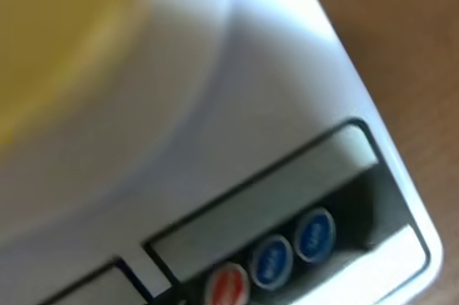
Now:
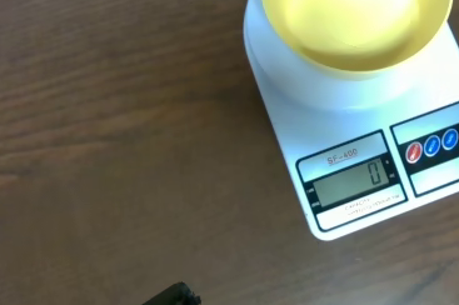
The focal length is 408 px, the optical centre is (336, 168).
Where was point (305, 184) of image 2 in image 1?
out of view
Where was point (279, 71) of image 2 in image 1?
out of view
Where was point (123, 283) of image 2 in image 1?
out of view
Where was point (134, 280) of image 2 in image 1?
out of view
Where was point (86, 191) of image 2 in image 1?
out of view
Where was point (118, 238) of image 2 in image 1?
out of view
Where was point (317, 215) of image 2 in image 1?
out of view
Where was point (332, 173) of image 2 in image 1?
out of view
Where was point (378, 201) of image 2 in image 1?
out of view
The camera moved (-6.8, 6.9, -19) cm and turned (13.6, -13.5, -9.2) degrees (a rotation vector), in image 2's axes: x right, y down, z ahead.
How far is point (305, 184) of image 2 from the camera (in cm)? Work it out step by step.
Match in image 1: out of view, so can't triangulate
Depth ≈ 29.0 cm
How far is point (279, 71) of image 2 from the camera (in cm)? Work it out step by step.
Match in image 1: out of view, so can't triangulate
Depth ≈ 26.9 cm
